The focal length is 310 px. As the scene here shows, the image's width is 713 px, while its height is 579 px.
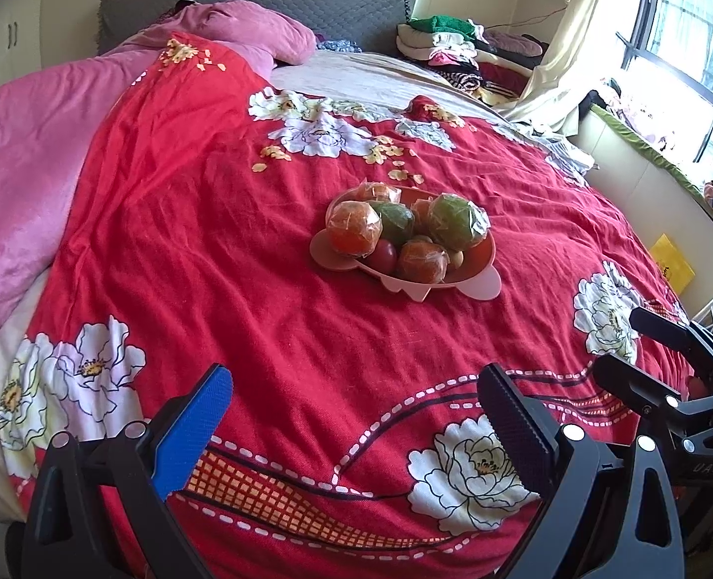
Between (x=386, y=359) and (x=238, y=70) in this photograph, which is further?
(x=238, y=70)

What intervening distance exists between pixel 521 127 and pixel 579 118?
0.574 m

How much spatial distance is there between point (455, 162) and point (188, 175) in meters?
0.349

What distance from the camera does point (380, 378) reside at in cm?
18.8

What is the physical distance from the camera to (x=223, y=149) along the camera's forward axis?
1.089ft

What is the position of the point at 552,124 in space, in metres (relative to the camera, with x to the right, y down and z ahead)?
(1.215, -1.013, 1.391)

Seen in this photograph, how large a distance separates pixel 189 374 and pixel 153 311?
55mm

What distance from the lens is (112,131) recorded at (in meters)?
0.213

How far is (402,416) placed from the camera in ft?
0.571

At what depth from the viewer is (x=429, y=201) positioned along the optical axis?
0.892 ft

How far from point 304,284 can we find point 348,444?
119mm

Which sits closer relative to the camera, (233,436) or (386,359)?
(233,436)

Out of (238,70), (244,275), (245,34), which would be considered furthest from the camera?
(245,34)

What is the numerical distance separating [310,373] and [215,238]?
0.143m

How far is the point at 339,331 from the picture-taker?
0.204 meters

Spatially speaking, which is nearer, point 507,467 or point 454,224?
point 507,467

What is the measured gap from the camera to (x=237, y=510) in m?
0.121

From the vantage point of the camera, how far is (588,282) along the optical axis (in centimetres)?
26.7

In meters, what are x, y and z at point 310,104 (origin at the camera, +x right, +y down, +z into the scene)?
(-0.084, -0.345, 0.490)

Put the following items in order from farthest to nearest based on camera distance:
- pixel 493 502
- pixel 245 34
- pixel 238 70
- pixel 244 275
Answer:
pixel 245 34, pixel 238 70, pixel 244 275, pixel 493 502

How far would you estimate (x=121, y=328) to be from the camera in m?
0.162

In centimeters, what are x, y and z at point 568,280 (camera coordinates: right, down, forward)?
(21.8, -0.8, 26.0)

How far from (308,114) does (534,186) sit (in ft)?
1.263
